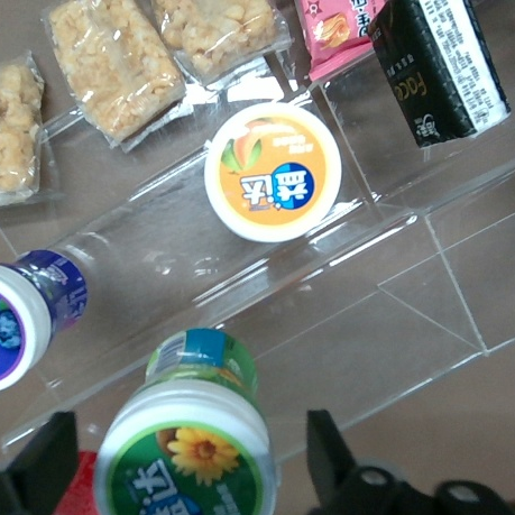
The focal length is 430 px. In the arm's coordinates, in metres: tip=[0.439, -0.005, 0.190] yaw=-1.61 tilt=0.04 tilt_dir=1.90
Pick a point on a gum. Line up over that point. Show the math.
Gum: pixel (187, 469)
Going straight down, the gripper lands at: (195, 418)
Offset right in the image: about 0.001 m
Offset up in the image: about 0.001 m
Image right, in the arm's axes = (cos(yaw), sin(yaw)) = (cos(-1.61), sin(-1.61)) = (-0.039, -0.999)
Image up, in the arm's axes = (-sin(yaw), cos(yaw)) = (0.999, -0.039)
Move = offset right * image right + offset up * image up = 0.001 * (-0.039, -0.999) + 0.001 * (0.999, -0.039) = (0.001, -0.001) m
Goal = tip + move = (0.439, -0.005) + (0.001, -0.001) = (0.440, -0.006) m
Length of the move = sqrt(0.001^2 + (-0.001)^2) = 0.001 m
Lined up already (within 0.02 m)? 0.001 < 0.02, so yes
